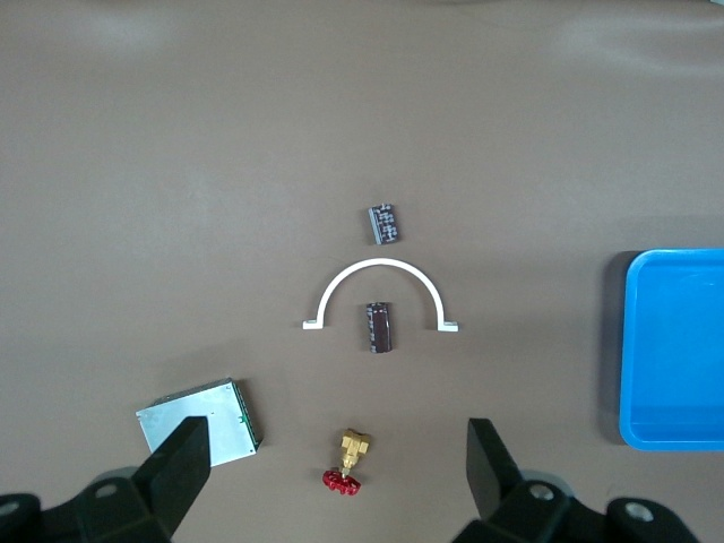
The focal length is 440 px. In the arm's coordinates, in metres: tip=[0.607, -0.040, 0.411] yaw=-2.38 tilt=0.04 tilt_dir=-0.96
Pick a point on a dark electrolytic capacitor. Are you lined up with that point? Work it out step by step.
Dark electrolytic capacitor: pixel (378, 311)
Going straight down, the gripper lands at: (356, 308)
Offset right in the picture ≈ 0.028 m
Offset up in the picture ≈ -0.001 m
Picture right, in the arm's axes = (cos(yaw), sin(yaw)) = (cos(-2.38), sin(-2.38)) = (-0.724, -0.690)
Picture up, in the arm's axes = (-sin(yaw), cos(yaw)) = (0.690, -0.724)
Move = offset right × picture right + offset up × picture up = 0.028 × (-0.724, -0.690) + (-0.001) × (0.690, -0.724) = (-0.021, -0.019) m
Goal = tip + move = (0.607, -0.040) + (-0.021, -0.019) = (0.586, -0.059) m
Distance to move = √((-0.021)² + (-0.019)²) = 0.028 m
Lined up (within 0.02 m)? 0.028 ≥ 0.02, so no
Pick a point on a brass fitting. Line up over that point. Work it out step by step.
Brass fitting: pixel (355, 444)
Going straight down, the gripper lands at: (356, 308)
Offset right in the picture ≈ -0.004 m
Offset up in the picture ≈ -0.176 m
Picture right, in the arm's axes = (cos(yaw), sin(yaw)) = (cos(-2.38), sin(-2.38)) = (-0.724, -0.690)
Picture up, in the arm's axes = (-sin(yaw), cos(yaw)) = (0.690, -0.724)
Move = offset right × picture right + offset up × picture up = -0.004 × (-0.724, -0.690) + (-0.176) × (0.690, -0.724) = (-0.119, 0.130) m
Goal = tip + move = (0.607, -0.040) + (-0.119, 0.130) = (0.488, 0.090) m
Distance to move = √((-0.119)² + 0.130²) = 0.176 m
Already lined up (within 0.02 m)? 0.176 ≥ 0.02, so no
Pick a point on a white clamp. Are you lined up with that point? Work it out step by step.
White clamp: pixel (310, 325)
Going straight down, the gripper lands at: (356, 308)
Offset right in the picture ≈ -0.058 m
Offset up in the picture ≈ -0.016 m
Picture right, in the arm's axes = (cos(yaw), sin(yaw)) = (cos(-2.38), sin(-2.38)) = (-0.724, -0.690)
Picture up, in the arm's axes = (-sin(yaw), cos(yaw)) = (0.690, -0.724)
Move = offset right × picture right + offset up × picture up = -0.058 × (-0.724, -0.690) + (-0.016) × (0.690, -0.724) = (0.031, 0.052) m
Goal = tip + move = (0.607, -0.040) + (0.031, 0.052) = (0.638, 0.012) m
Distance to move = √(0.031² + 0.052²) = 0.061 m
Lined up (within 0.02 m)? 0.061 ≥ 0.02, so no
